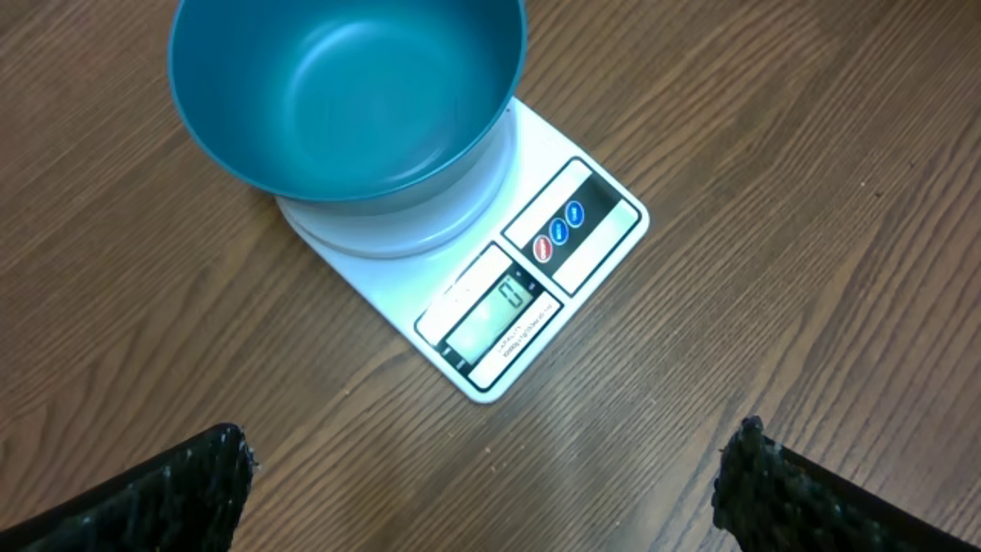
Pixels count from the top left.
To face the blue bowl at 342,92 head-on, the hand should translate 0.087 m left and 0.042 m up.
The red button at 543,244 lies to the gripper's right.
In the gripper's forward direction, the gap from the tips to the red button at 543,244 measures 0.196 m.
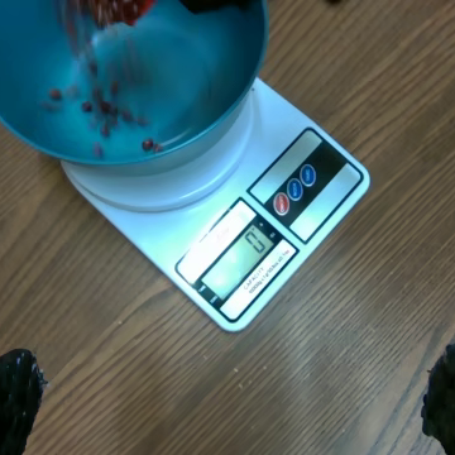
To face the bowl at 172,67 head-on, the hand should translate 0.049 m left and 0.047 m up.
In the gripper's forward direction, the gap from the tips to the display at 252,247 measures 0.176 m.
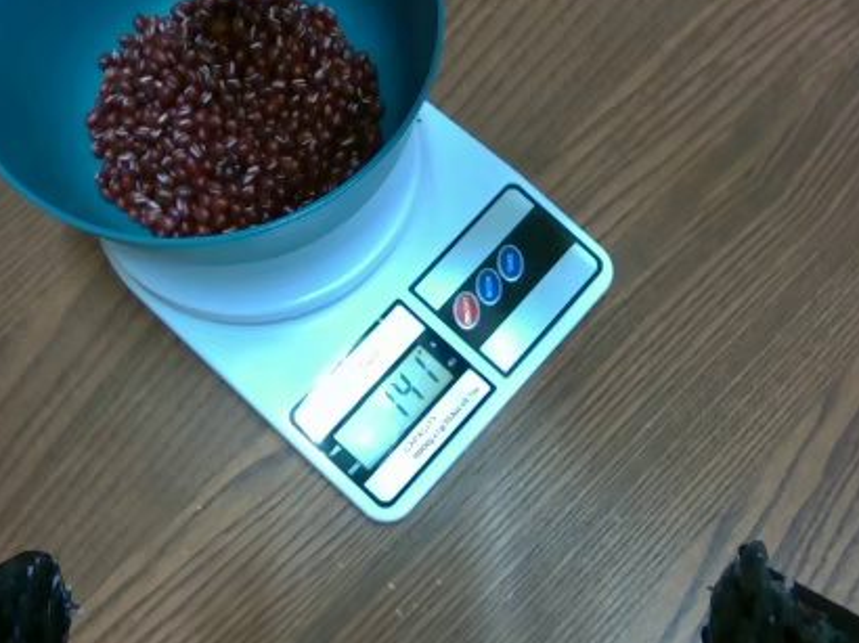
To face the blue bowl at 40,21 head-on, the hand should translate 0.138 m left and 0.072 m up.
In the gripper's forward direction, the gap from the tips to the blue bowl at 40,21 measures 0.218 m.
